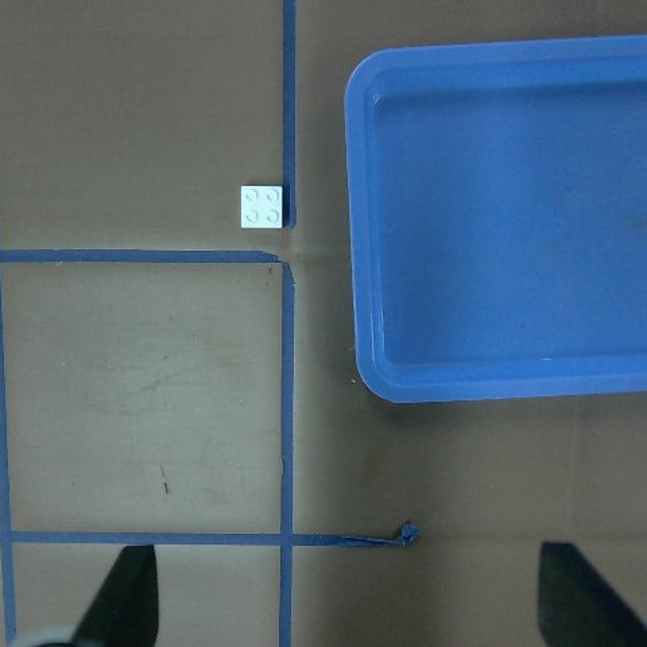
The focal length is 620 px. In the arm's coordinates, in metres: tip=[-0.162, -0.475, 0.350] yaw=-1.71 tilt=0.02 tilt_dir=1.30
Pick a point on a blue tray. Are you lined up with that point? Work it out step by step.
Blue tray: at (539, 182)
Going straight down, the gripper lands at: (325, 350)
Error right in the picture ≈ 0.172 m
Error up in the picture ≈ 0.134 m
Picture right, in the arm's axes = (cos(yaw), sin(yaw)) = (cos(-1.71), sin(-1.71)) = (-0.139, -0.990)
Picture up, in the arm's axes = (-sin(yaw), cos(yaw)) = (0.990, -0.139)
Move = error right × picture right + error up × picture up = 0.172 × (-0.139, -0.990) + 0.134 × (0.990, -0.139) = (0.109, -0.189) m
Goal = tip + move = (-0.162, -0.475) + (0.109, -0.189) = (-0.053, -0.664) m
Distance to move = √(0.109² + (-0.189)²) = 0.218 m
Lined up (within 0.02 m)? 0.218 ≥ 0.02, so no
